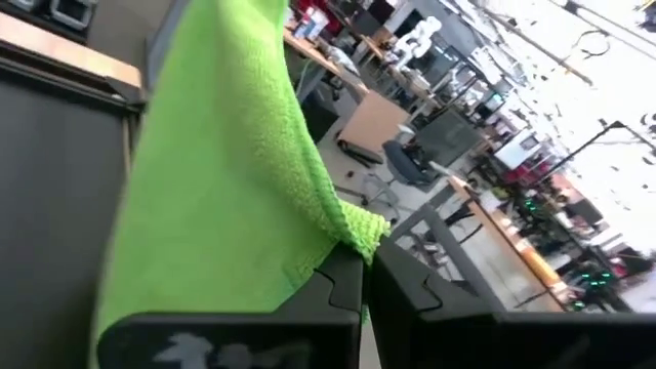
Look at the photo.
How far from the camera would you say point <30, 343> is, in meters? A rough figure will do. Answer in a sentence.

Point <30, 343> has a depth from the camera of 0.32m.

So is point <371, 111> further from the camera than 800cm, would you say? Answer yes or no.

No

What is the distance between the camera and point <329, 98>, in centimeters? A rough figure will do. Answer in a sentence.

From where the picture was taken, point <329, 98> is about 324cm away.

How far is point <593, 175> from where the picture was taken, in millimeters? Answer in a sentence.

The estimated depth of point <593, 175> from the camera is 3827mm.

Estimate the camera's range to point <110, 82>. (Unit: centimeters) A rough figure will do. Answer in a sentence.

In this image, the depth of point <110, 82> is roughly 60cm.

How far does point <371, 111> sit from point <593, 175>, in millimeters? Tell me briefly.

Straight-line distance, point <593, 175> to point <371, 111>: 2768mm.

